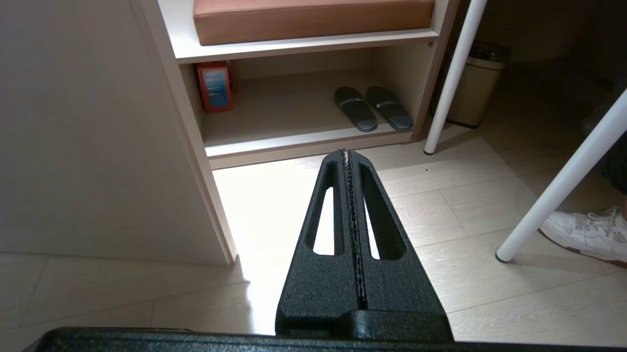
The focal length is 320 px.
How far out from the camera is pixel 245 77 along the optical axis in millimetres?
1408

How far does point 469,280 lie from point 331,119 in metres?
0.73

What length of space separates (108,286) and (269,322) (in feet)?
1.49

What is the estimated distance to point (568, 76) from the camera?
1.56 m

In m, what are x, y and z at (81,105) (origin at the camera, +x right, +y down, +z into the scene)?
(-0.405, -0.124, 0.542)

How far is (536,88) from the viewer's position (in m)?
1.49

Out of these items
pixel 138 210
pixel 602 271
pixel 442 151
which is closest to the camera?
pixel 138 210

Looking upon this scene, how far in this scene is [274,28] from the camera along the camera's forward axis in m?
0.89

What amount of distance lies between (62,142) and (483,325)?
3.364ft

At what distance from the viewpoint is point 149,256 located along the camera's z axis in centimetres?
89.5

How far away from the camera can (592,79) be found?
153.9cm

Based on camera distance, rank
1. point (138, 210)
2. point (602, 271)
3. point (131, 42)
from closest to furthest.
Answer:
point (131, 42) → point (138, 210) → point (602, 271)

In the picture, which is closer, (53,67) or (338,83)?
(53,67)

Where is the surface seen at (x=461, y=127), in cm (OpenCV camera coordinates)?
(60.2, -20.8, 130.7)

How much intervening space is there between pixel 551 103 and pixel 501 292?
1022mm

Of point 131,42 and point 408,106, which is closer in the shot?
point 131,42

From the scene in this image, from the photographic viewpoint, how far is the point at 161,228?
0.80 m

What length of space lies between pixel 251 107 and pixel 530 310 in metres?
1.13

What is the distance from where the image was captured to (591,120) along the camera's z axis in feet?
4.01

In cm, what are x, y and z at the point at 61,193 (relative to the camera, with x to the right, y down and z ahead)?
(-57.9, 3.6, 71.3)

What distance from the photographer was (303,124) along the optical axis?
122.4cm

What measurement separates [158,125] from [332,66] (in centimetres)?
104.8

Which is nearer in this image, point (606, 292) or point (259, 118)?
point (606, 292)
